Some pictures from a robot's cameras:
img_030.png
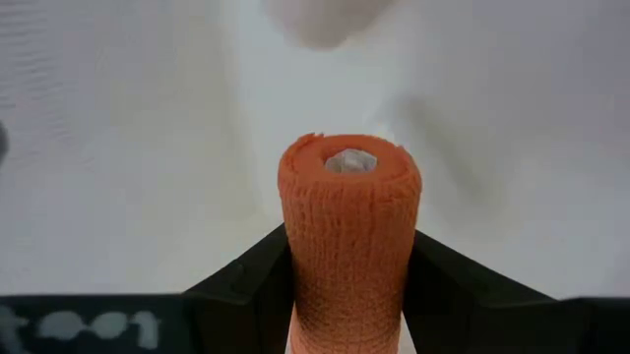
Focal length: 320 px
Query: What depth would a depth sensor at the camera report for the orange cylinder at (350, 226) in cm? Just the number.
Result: 7.4
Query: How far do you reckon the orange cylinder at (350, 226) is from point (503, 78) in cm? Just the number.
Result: 12.0
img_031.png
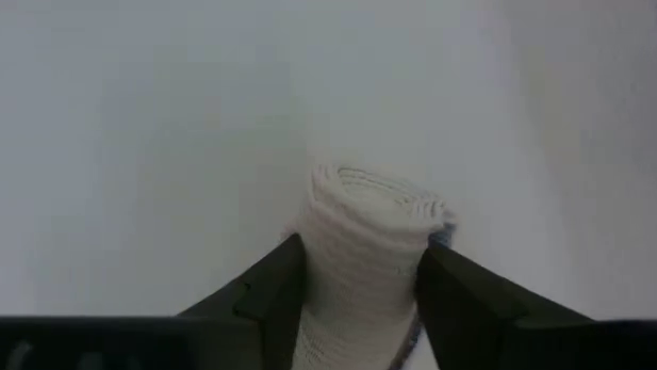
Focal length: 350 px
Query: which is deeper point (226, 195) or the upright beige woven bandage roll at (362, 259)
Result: point (226, 195)
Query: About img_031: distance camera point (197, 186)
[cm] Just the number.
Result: 14.6
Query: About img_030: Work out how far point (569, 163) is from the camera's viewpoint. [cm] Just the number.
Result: 15.0
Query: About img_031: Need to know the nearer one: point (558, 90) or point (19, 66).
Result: point (19, 66)
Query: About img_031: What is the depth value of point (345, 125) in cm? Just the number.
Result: 15.0
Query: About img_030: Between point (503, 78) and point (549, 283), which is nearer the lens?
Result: point (503, 78)
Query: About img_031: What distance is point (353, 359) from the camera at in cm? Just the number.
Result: 11.2
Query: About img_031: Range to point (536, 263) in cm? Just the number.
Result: 16.3
